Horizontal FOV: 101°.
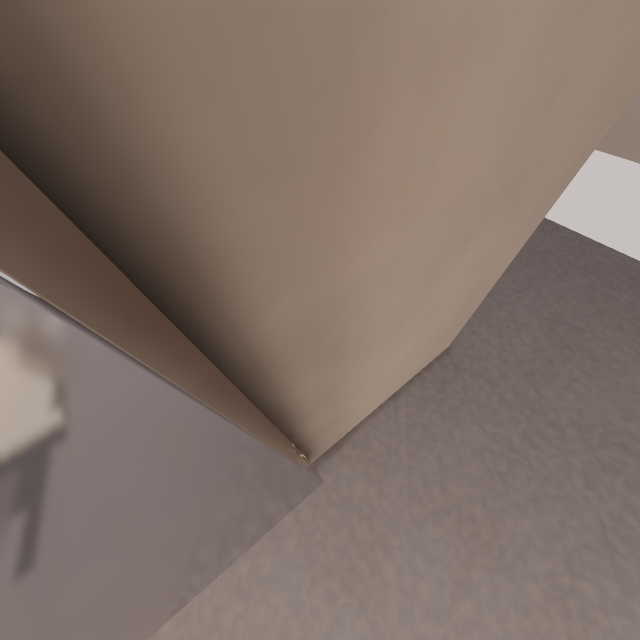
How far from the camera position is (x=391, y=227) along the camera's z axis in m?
0.35

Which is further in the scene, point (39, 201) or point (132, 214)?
point (132, 214)

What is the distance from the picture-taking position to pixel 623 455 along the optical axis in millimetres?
1322

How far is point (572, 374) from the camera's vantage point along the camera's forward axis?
1.56 meters

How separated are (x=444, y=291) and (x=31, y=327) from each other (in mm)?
802

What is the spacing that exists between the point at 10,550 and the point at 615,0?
73.9 cm

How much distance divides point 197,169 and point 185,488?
0.733 ft

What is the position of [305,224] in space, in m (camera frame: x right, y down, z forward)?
(-0.014, -0.094, 0.256)

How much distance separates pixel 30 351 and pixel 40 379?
0.037 feet

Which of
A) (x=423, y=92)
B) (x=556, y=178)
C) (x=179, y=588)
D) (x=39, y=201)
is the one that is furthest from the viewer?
(x=556, y=178)

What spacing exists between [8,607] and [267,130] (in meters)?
0.33

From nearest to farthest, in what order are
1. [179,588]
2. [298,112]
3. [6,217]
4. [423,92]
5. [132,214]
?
[6,217], [132,214], [298,112], [423,92], [179,588]

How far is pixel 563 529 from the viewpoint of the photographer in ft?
3.88

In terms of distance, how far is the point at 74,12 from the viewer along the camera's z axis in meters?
0.11

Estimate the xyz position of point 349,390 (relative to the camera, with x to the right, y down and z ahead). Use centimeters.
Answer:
(9.3, 22.3, 82.6)

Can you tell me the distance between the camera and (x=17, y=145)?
11.9cm

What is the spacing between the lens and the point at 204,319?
257 millimetres

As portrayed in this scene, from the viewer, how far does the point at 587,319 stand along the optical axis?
1.76m

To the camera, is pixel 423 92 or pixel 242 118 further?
pixel 423 92

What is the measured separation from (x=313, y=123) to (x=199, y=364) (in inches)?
7.69

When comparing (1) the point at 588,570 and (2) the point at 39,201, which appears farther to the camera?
(1) the point at 588,570

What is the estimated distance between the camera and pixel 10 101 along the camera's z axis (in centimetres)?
11.0

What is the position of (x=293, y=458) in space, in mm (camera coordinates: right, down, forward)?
(-42, 220, 415)
